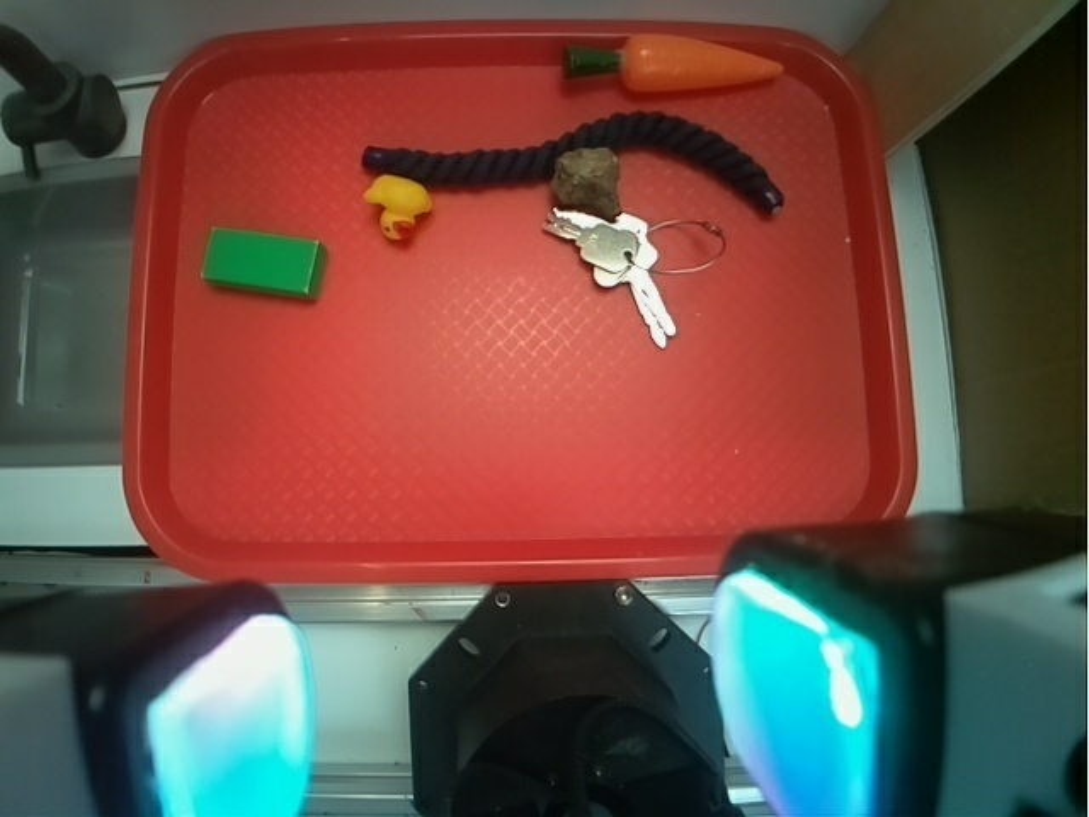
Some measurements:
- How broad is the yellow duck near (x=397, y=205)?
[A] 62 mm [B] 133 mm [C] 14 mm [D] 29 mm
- [D]
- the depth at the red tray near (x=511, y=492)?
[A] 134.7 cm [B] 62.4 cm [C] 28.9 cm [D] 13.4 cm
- [C]
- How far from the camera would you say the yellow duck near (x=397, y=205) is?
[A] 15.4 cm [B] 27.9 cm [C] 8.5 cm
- [B]
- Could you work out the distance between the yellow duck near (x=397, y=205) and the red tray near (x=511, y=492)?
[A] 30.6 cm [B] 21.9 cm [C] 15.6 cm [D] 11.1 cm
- [C]
